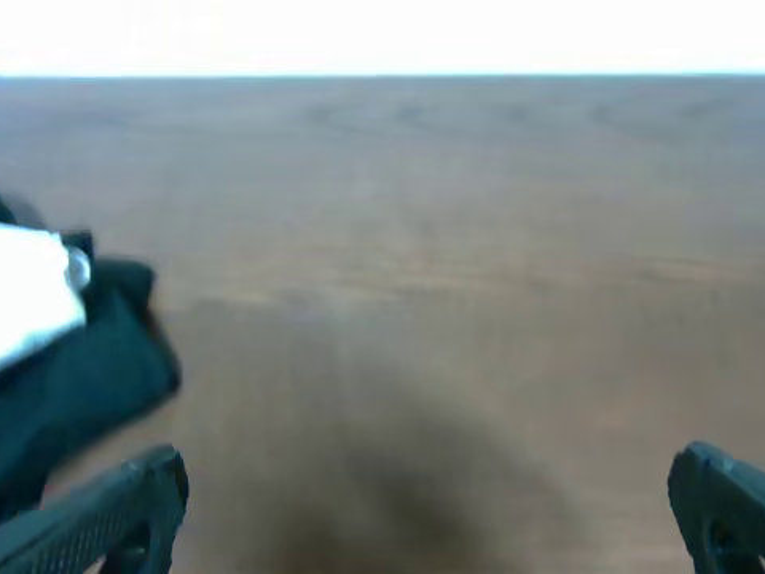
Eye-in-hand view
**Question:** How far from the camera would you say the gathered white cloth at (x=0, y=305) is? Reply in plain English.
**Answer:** The gathered white cloth lies at roughly 21.7 centimeters from the camera.

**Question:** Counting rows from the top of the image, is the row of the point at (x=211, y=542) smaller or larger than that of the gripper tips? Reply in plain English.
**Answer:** The row number is larger for the point at (x=211, y=542).

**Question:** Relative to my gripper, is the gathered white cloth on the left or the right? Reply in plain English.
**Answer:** With respect to the fingers, the gathered white cloth is located on the left.

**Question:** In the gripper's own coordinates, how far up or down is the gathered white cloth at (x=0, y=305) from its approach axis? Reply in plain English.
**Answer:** The up/down move of the end effector in its own frame that lines it up with the gathered white cloth at (x=0, y=305) is 3.0 centimeters down.

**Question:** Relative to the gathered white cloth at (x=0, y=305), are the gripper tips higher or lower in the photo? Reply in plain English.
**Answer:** In the photo, the gripper tips appear lower than the gathered white cloth at (x=0, y=305).

